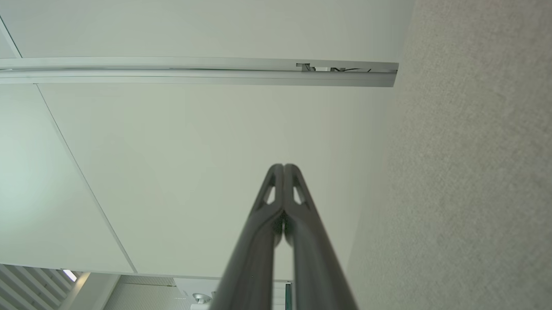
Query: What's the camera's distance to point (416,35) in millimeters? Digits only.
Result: 295
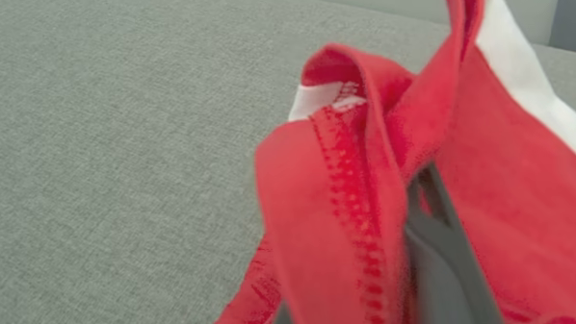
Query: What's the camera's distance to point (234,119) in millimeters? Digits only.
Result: 266
